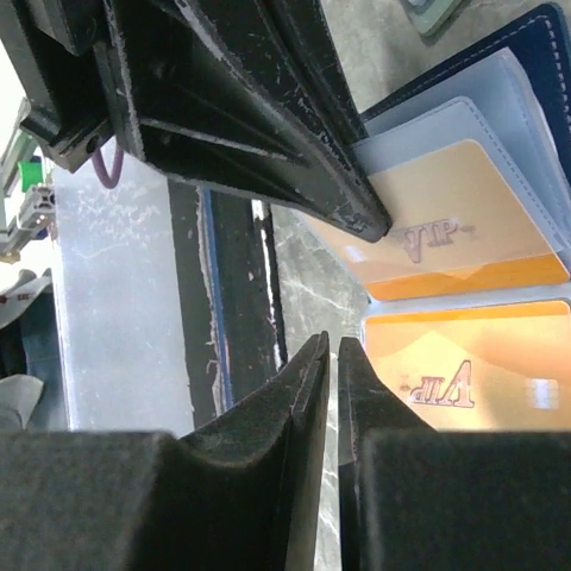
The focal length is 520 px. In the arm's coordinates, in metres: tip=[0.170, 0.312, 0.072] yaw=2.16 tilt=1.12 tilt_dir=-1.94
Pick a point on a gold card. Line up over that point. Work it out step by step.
Gold card: at (477, 363)
Spot straight below the gripper: (435, 333)
Gap right in the image ≈ 0.018 m
Gap up in the image ≈ -0.007 m
Image right, in the arm's axes = (cos(yaw), sin(yaw)) = (cos(2.16), sin(2.16)) = (-0.556, 0.831)
Image up, in the arm's axes = (-sin(yaw), cos(yaw)) = (-0.831, -0.556)
Move = gap right × image right + gap up × image up = 0.018 × (-0.556, 0.831) + (-0.007) × (-0.831, -0.556) = (-0.004, 0.019) m
Goal = tip + move = (0.170, 0.312) + (-0.004, 0.019) = (0.166, 0.331) m
Length of the move = √((-0.004)² + 0.019²) = 0.019 m
Lined up before the move (within 0.02 m)? 0.019 < 0.02, so yes
